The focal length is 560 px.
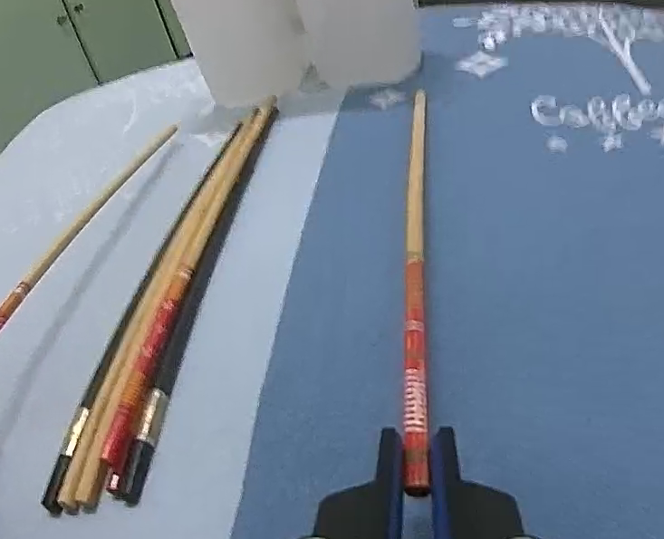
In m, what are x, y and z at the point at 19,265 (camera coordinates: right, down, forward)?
(-0.186, -0.005, 0.291)

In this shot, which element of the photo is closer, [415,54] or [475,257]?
[475,257]

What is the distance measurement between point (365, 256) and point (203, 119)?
0.646 ft

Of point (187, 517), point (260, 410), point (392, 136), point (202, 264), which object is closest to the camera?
point (187, 517)

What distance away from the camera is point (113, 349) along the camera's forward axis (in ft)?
0.684

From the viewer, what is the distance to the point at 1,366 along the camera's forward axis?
9.07 inches

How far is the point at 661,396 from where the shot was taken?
136 mm

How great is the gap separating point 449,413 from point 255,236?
0.403 ft

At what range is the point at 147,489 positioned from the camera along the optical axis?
0.162 meters

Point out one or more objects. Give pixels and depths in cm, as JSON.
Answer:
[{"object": "holders", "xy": [287, 0], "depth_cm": 30.4}, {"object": "dark blue mat", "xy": [640, 308], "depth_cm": 16.0}]

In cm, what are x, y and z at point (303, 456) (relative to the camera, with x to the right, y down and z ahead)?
(-0.9, 5.4, 15.7)

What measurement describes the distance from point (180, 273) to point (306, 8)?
0.585 feet

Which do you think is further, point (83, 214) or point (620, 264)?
point (83, 214)

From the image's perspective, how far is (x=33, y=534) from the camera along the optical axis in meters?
0.159

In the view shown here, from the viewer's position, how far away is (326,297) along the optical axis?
0.661 ft

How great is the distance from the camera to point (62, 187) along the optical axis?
0.349 meters

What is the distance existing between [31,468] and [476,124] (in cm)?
25.2

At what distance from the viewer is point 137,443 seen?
0.171 metres
